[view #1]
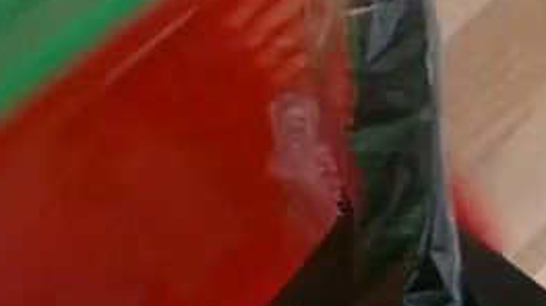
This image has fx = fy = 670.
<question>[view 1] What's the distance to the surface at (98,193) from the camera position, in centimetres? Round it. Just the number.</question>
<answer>20</answer>
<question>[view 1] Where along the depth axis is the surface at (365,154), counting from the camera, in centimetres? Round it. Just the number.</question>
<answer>8</answer>
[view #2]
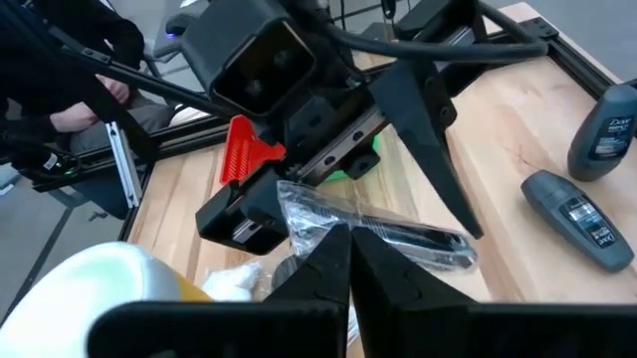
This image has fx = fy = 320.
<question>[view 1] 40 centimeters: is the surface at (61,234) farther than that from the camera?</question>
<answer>no</answer>
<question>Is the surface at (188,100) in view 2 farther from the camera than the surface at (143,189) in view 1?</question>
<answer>yes</answer>
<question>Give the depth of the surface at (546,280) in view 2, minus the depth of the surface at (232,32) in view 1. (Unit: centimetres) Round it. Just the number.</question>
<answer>12</answer>
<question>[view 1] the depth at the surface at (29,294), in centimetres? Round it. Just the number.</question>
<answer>20</answer>
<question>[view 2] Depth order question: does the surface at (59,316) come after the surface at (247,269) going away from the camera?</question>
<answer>no</answer>
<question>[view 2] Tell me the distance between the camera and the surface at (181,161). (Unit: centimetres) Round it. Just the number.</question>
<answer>62</answer>
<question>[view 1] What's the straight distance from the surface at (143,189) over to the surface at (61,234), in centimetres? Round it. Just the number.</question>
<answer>3</answer>
